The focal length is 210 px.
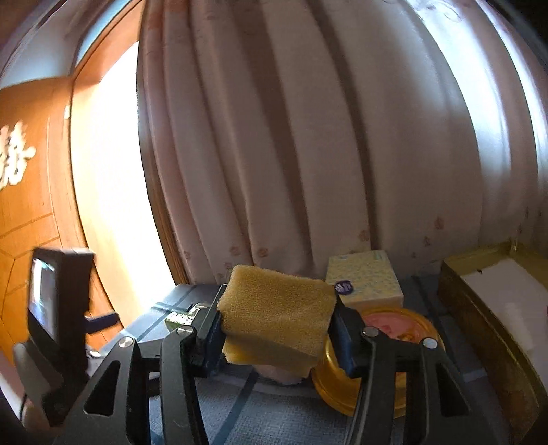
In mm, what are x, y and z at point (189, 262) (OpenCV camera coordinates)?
(-174, 53, 393)

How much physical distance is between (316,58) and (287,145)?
14.1 centimetres

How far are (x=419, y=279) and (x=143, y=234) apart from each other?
1.01 metres

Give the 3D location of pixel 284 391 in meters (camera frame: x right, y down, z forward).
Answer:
(0.007, 0.146, 0.159)

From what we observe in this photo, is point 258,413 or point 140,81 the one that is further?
point 140,81

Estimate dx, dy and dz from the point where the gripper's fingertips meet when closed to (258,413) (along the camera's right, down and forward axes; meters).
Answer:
(-0.017, 0.121, 0.007)

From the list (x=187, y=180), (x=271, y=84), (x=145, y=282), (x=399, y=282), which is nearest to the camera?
(x=271, y=84)

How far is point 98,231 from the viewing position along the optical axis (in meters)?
0.84

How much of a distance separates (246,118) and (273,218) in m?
0.15

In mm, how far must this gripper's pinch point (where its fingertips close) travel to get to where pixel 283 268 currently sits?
224

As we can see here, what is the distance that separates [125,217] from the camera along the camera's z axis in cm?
84.8

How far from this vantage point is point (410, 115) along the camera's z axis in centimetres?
20.9

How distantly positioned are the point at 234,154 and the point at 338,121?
0.485 feet

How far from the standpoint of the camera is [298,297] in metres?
0.10

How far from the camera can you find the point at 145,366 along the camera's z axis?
0.06 metres

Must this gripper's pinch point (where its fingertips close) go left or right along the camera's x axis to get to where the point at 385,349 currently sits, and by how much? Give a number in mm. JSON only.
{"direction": "right", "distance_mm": 39}

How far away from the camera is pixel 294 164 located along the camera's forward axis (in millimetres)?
292

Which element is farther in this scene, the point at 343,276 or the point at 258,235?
the point at 258,235

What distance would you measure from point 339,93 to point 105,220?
1243 mm

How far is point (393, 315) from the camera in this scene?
160 mm

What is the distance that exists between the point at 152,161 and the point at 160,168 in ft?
0.47

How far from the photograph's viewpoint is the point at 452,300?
0.18 metres

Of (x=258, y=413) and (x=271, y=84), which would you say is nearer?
(x=258, y=413)

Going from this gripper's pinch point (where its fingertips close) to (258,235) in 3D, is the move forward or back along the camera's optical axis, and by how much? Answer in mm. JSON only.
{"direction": "forward", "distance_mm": 191}

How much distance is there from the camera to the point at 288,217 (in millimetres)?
316

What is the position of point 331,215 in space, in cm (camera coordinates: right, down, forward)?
(7.9, -2.9, 30.0)

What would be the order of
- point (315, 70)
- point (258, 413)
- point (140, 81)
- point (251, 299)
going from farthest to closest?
point (140, 81) → point (315, 70) → point (258, 413) → point (251, 299)
